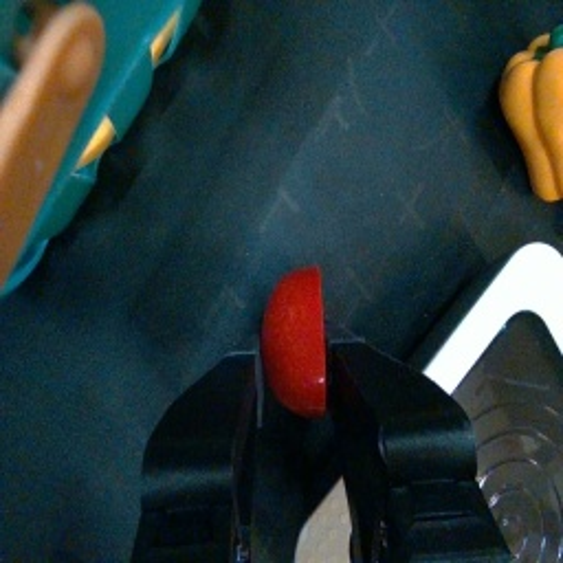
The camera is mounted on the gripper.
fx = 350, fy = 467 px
depth from camera for the surface at (425, 462)
In metres, please. Round it. Return JSON. Answer: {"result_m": 0.07}
Quick check: how far is the surface at (166, 476) from the surface at (447, 451) (metres)? Round it. Return JSON. Answer: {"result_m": 0.06}
How far does the camera sit from the surface at (203, 493) (metres)? Round it. Return JSON. Answer: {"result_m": 0.07}
What distance separates the surface at (203, 471) from the camera (metres)? Round it. Return JSON. Answer: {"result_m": 0.07}
Calculate the distance from the surface at (414, 454) to the surface at (207, 489). In metres, please. Round it. Return JSON. Answer: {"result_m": 0.04}
How far is the surface at (203, 493) away from the surface at (425, 462) (metres)? Round it. Return JSON. Answer: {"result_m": 0.05}
